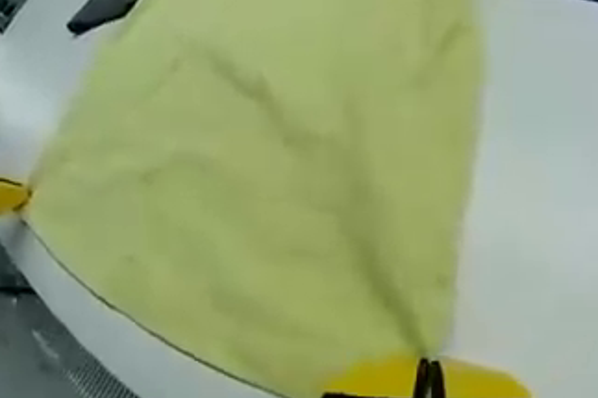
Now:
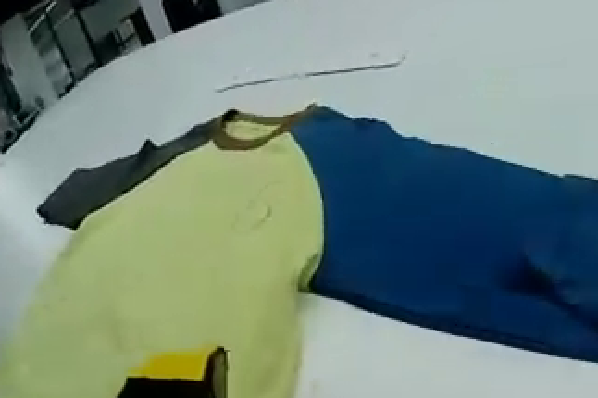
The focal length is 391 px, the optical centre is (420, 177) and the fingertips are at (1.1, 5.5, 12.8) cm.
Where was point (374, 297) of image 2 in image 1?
out of view
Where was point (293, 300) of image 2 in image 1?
out of view
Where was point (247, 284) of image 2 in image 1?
out of view
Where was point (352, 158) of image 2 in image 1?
out of view
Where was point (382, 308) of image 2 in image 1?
out of view
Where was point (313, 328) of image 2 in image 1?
[487, 0]
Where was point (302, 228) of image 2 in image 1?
out of view
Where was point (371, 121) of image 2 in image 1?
out of view
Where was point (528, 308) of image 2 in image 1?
out of view
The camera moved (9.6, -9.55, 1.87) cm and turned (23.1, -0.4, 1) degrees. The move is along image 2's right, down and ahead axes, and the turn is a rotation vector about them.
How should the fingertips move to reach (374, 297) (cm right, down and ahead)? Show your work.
In image 1: out of view, so can't triangulate
Depth by eye ~ 20.3 cm
Right of the camera ~ -2.5 cm
Down from the camera ~ 6.4 cm
From the fingertips = (right, down, depth) - fingertips = (-2.5, 6.4, 20.3) - (1.1, 5.5, 12.8) = (-3.6, 0.9, 7.5) cm
If I closed now, would that point be between the fingertips? no
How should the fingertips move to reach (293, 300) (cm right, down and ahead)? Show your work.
In image 1: out of view, so can't triangulate
Depth by eye ~ 20.6 cm
Right of the camera ~ -7.2 cm
Down from the camera ~ 7.0 cm
From the fingertips = (right, down, depth) - fingertips = (-7.2, 7.0, 20.6) - (1.1, 5.5, 12.8) = (-8.3, 1.5, 7.8) cm
If I closed now, would that point be between the fingertips? no
